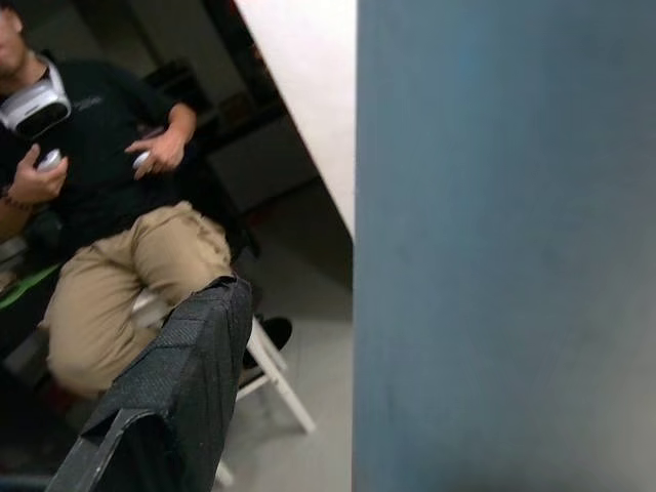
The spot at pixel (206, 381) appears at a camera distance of 7.4 centimeters.
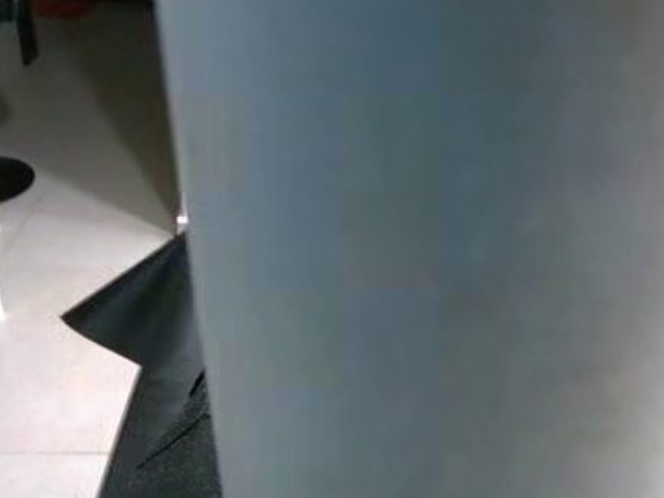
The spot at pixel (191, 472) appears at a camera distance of 6.9 centimeters.
